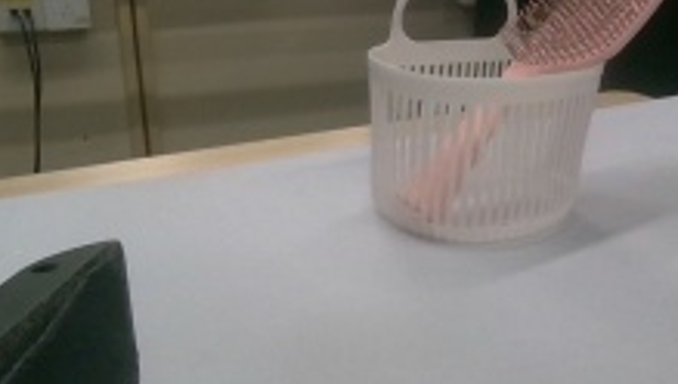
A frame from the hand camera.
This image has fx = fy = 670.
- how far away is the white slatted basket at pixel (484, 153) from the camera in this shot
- Looks like 0.338 metres.
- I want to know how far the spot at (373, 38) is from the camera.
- It's about 1.681 metres away.
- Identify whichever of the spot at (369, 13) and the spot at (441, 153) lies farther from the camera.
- The spot at (369, 13) is the farther one.
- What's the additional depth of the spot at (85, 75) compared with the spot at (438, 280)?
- 1.099 metres.
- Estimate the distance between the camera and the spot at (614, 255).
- Somewhere near 0.356 metres.
